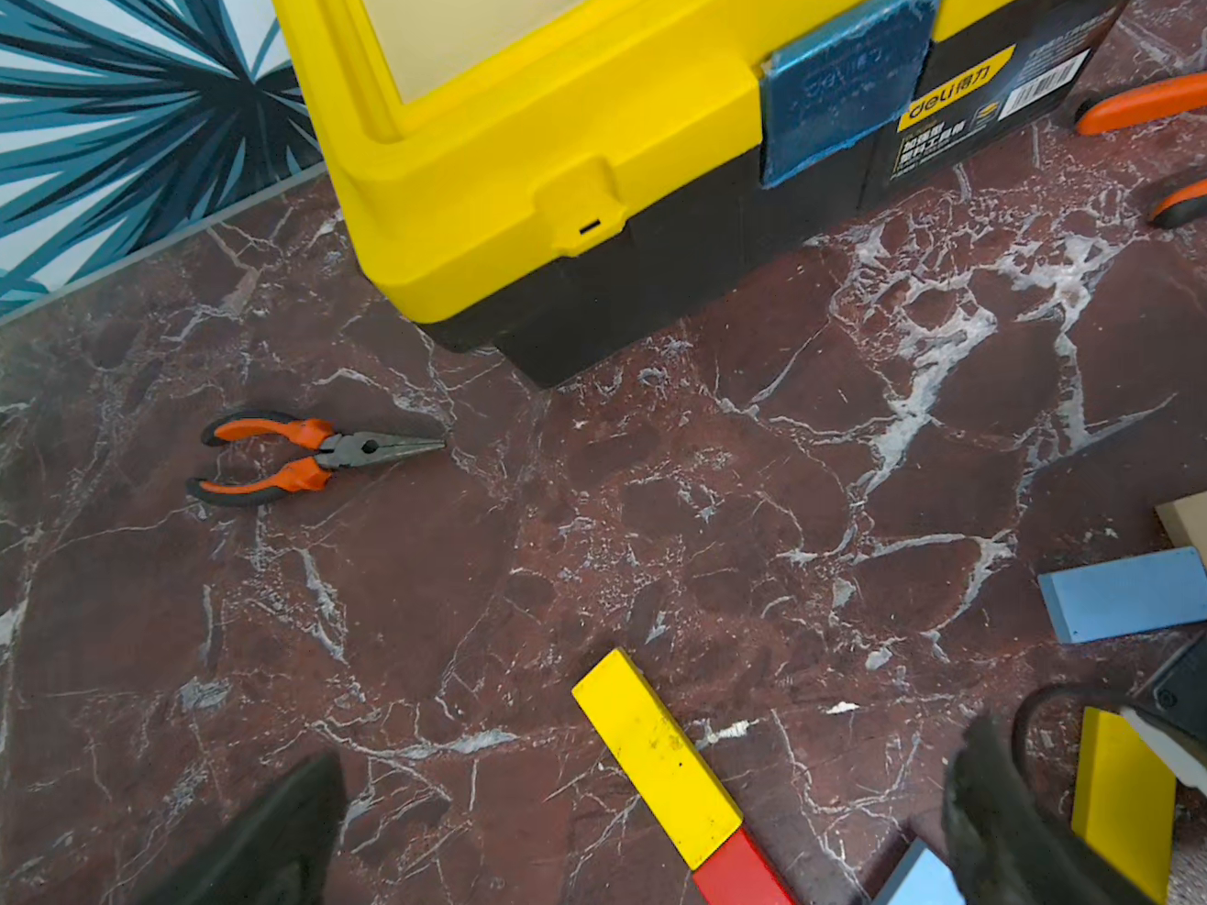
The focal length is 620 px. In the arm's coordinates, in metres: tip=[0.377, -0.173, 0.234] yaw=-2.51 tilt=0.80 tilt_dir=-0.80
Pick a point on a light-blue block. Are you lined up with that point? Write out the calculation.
Light-blue block: at (1138, 594)
Going straight down, the gripper lands at: (703, 687)
Error right in the image ≈ 0.191 m
Error up in the image ≈ 0.037 m
Image right, in the arm's axes = (cos(yaw), sin(yaw)) = (cos(-2.51), sin(-2.51)) = (-0.807, -0.590)
Image up, in the arm's axes = (-sin(yaw), cos(yaw)) = (0.590, -0.807)
Move = error right * image right + error up * image up = 0.191 * (-0.807, -0.590) + 0.037 * (0.590, -0.807) = (-0.132, -0.143) m
Target = tip + move = (0.377, -0.173) + (-0.132, -0.143) = (0.245, -0.316) m
Distance to move = sqrt((-0.132)^2 + (-0.143)^2) = 0.195 m
Lined up (within 0.02 m)? 0.195 >= 0.02, so no
